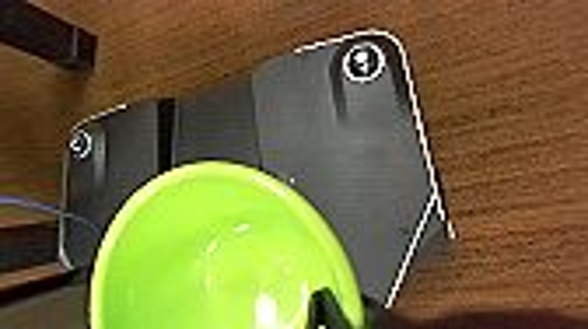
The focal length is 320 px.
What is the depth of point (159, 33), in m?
0.848
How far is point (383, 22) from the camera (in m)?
0.558
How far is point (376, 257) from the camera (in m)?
0.390
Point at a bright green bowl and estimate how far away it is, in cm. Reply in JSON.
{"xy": [222, 253], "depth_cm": 16.8}
